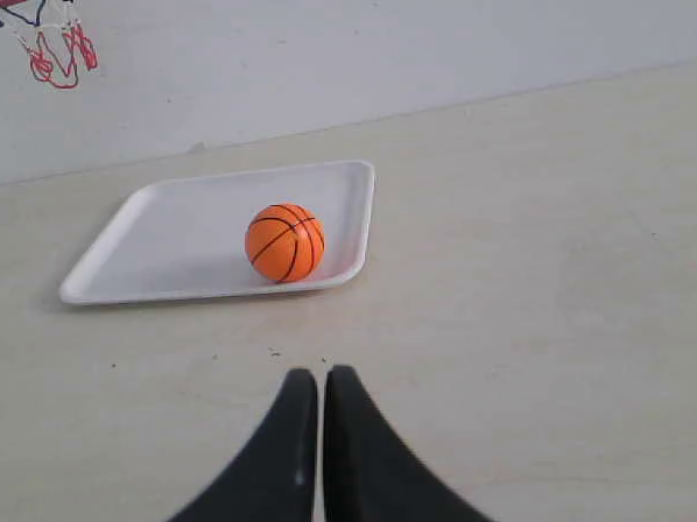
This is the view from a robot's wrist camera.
| gripper lateral delta to the orange ball | 1.0 in to the left |
| forward reach from the fingertips to the orange ball | 11.4 in |
